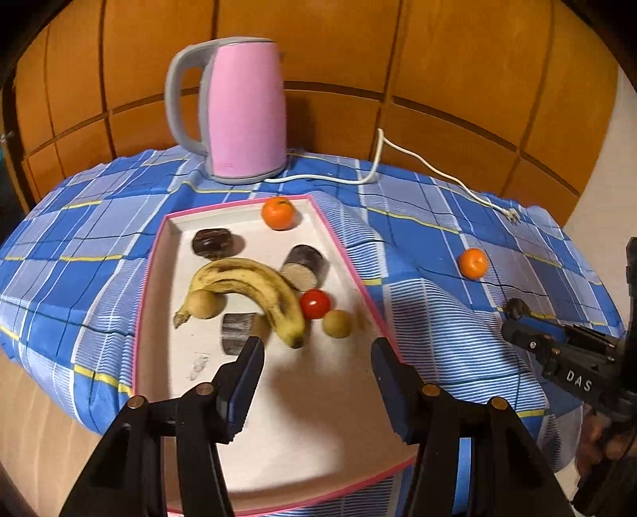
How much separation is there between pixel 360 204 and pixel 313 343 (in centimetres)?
23.4

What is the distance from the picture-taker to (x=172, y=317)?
7.58 inches

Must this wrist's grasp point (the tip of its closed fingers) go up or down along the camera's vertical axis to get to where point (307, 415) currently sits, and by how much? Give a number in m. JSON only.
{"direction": "down", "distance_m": 0.063}

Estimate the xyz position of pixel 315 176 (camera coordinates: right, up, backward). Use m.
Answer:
(-0.002, 0.166, -0.379)

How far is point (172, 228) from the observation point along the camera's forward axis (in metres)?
0.259

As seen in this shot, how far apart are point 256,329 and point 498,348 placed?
216 mm

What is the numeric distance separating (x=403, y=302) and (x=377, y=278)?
0.038 metres

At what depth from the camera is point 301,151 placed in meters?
0.463

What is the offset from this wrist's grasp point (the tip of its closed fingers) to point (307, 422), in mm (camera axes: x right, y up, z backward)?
(-6, -67, -20)

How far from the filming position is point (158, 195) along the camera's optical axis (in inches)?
13.15

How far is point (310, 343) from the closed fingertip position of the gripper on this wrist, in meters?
0.066

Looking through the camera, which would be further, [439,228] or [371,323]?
[439,228]

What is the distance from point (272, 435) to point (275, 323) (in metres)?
0.085

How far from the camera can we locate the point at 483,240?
1.155 ft

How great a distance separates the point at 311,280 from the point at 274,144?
257 mm

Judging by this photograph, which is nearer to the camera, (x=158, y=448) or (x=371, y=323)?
(x=158, y=448)

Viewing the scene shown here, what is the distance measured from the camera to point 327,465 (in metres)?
0.129

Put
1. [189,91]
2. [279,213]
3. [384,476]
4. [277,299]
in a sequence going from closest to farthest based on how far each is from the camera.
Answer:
[384,476] < [277,299] < [279,213] < [189,91]

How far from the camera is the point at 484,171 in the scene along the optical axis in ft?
1.554

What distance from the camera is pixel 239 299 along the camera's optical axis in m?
0.214

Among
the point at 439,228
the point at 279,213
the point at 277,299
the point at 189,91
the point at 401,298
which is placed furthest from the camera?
the point at 189,91

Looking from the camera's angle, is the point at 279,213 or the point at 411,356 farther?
the point at 279,213

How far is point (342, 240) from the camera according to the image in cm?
28.2

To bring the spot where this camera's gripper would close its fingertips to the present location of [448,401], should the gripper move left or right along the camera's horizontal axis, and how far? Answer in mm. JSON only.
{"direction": "right", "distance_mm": 45}

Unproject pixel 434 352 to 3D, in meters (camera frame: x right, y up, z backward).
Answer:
(0.107, -0.068, -0.198)

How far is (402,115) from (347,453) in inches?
22.69

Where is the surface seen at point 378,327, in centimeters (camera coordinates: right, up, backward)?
(4.8, -3.9, -18.4)
